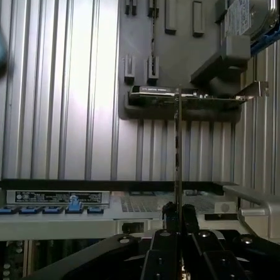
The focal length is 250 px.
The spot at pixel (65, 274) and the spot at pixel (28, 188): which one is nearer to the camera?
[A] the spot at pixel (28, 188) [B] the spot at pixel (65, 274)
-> B
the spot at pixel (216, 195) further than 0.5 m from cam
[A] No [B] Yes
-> A
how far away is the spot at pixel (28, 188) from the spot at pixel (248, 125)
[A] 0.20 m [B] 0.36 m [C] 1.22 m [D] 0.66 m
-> B
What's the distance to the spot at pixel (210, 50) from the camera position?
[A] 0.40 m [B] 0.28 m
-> A
